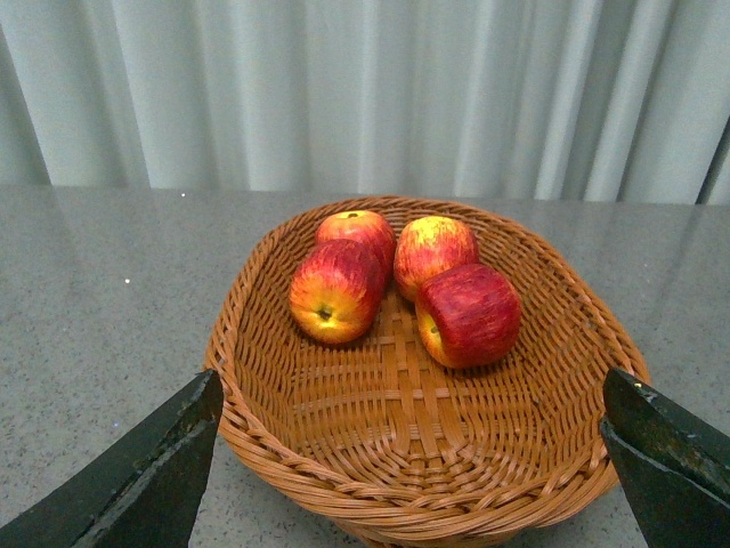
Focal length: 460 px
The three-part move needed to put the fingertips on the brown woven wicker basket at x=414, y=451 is 0.020 m right, 0.143 m down and 0.097 m forward.
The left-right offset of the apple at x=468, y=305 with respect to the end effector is 0.056 m right.
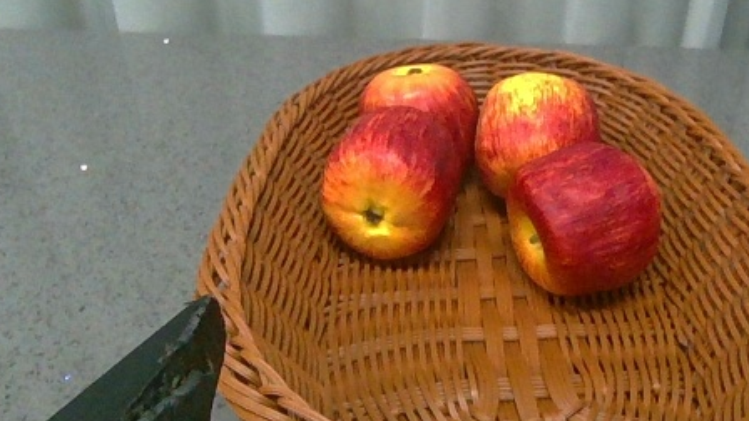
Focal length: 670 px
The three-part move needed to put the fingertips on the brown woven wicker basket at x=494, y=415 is 0.015 m right, 0.143 m down and 0.098 m forward.
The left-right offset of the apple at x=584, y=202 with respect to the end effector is 0.056 m right.
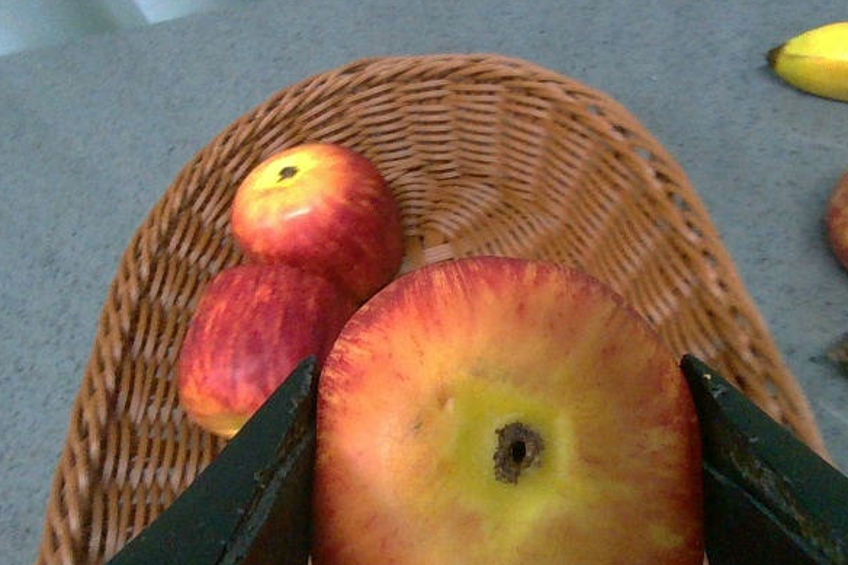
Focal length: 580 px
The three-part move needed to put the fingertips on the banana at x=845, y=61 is 0.202 m right, 0.003 m up and 0.225 m forward.
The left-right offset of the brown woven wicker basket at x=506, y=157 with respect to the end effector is 0.026 m right.
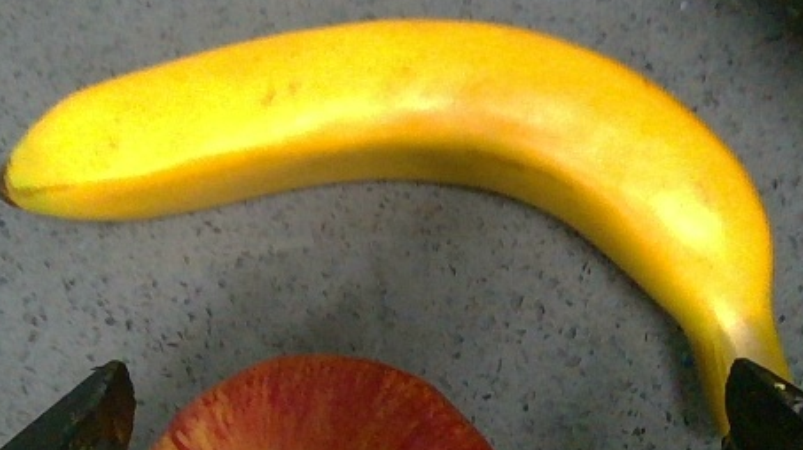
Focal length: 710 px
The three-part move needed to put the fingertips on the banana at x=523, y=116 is 0.029 m right, 0.012 m up and 0.070 m forward.
